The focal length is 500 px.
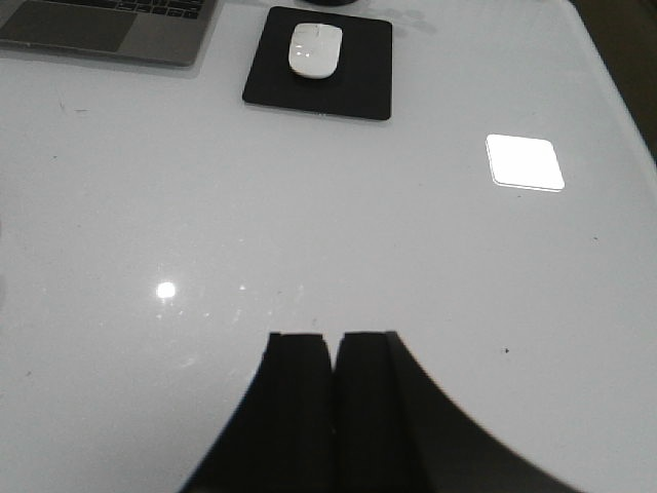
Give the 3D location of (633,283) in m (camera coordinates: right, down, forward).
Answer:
(0.267, 0.043, 0.442)

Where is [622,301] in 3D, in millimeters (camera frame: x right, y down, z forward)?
(250, 56, 430)

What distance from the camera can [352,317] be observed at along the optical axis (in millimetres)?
396

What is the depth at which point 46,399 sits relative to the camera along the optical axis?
1.108ft

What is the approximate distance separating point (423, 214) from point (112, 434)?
30.7cm

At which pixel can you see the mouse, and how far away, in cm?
[315, 49], 58.1 cm

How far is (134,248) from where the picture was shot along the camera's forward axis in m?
0.418

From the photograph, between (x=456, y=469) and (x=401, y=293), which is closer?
(x=456, y=469)

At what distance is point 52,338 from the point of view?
36.4 centimetres

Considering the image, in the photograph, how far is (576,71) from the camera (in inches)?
25.35

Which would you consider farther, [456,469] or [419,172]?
[419,172]

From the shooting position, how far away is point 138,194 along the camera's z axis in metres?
0.453

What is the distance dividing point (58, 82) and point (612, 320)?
578 millimetres

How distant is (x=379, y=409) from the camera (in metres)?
0.090

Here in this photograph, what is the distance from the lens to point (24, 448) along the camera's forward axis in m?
0.318

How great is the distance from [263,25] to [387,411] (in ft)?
2.091

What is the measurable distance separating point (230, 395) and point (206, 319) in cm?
6.2

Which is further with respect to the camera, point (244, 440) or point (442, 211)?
point (442, 211)
